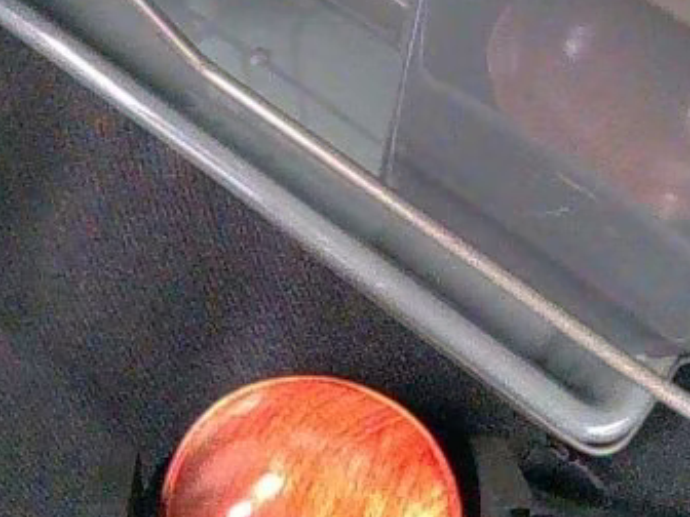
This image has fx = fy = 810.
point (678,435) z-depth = 0.194 meters
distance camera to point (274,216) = 0.182 meters
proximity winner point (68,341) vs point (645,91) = Point (645,91)
